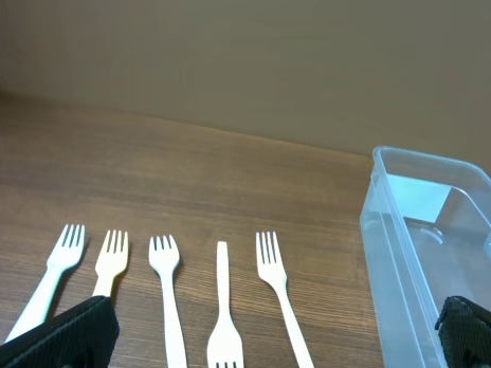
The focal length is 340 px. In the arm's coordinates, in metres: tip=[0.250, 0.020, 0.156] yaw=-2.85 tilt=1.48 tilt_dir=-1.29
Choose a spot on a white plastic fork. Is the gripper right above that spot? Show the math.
White plastic fork: at (67, 252)
Spot straight below the gripper: below the image
Offset right in the image ≈ -0.174 m
Offset up in the image ≈ 0.175 m
Image right, in the arm's axes = (cos(yaw), sin(yaw)) = (cos(-2.85), sin(-2.85)) = (-0.958, -0.287)
Image up, in the arm's axes = (-sin(yaw), cos(yaw)) = (0.287, -0.958)
Move = offset right × image right + offset up × image up = -0.174 × (-0.958, -0.287) + 0.175 × (0.287, -0.958) = (0.217, -0.118) m
New position = tip + move = (0.250, 0.020) + (0.217, -0.118) = (0.467, -0.098) m
Distance to move = √(0.217² + (-0.118)²) = 0.247 m
Lined up (within 0.02 m)? 0.247 ≥ 0.02, so no
